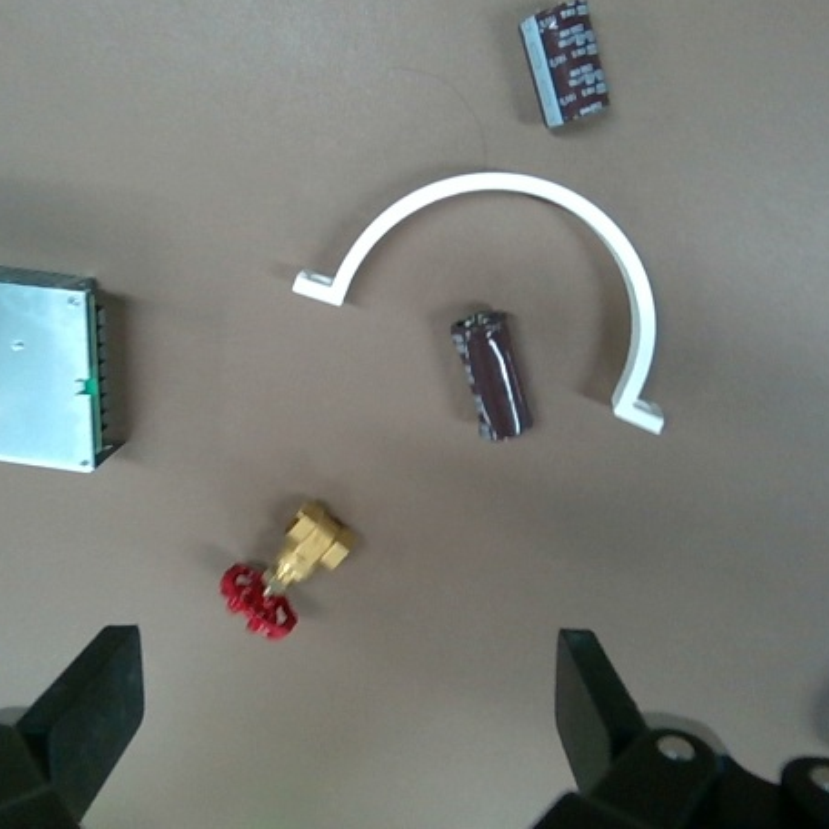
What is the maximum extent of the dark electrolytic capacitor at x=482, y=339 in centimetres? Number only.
6.5
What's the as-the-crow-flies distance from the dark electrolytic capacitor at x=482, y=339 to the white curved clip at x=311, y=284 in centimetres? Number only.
8.7
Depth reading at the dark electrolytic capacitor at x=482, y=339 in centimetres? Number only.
34.5
